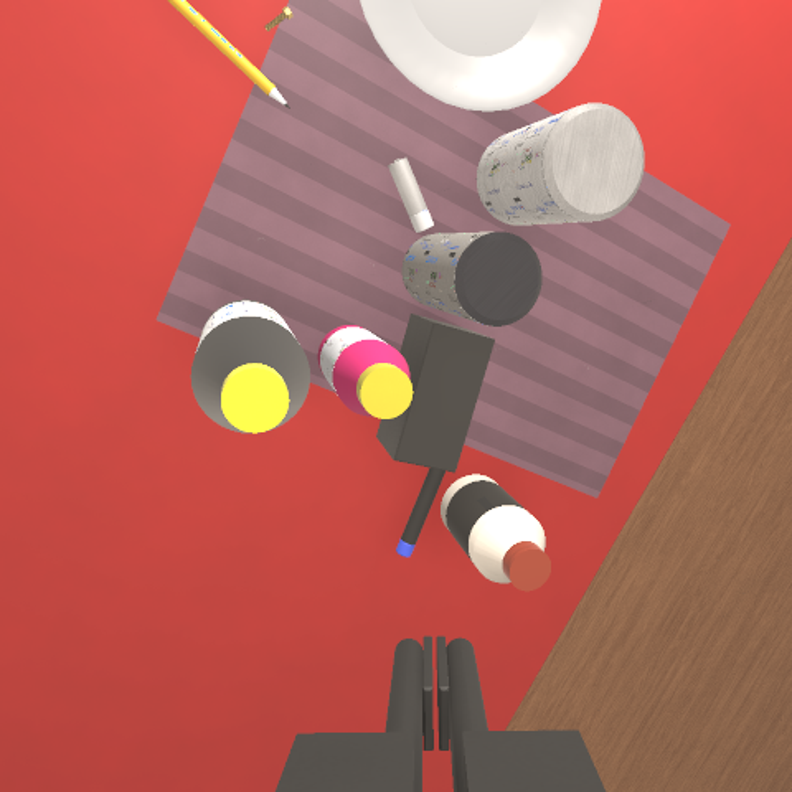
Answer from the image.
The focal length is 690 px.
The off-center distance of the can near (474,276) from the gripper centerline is 0.025 metres to the right.
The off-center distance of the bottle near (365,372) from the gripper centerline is 0.036 metres to the left.
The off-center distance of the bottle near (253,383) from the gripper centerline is 0.079 metres to the left.
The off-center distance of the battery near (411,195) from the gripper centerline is 0.012 metres to the left.
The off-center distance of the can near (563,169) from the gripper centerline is 0.077 metres to the right.
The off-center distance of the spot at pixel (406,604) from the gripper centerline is 0.018 metres to the left.
